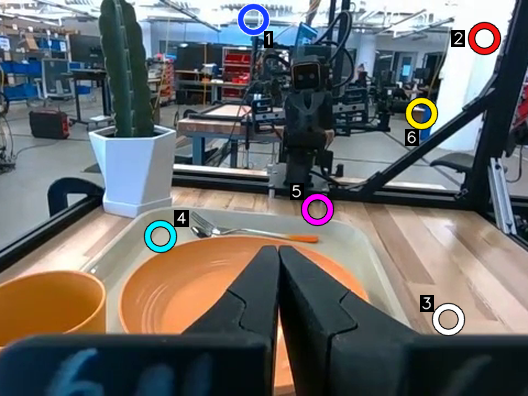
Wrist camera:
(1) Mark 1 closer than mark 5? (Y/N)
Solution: N
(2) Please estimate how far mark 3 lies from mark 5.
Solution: I'd say 336 millimetres.
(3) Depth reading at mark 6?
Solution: Close to 4862 millimetres.
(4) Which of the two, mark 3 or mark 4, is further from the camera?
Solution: That would be mark 4.
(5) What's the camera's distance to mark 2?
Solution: Somewhere near 3648 millimetres.
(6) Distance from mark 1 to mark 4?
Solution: It's about 4640 millimetres.
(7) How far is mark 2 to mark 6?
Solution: Roughly 1303 millimetres in a straight line.
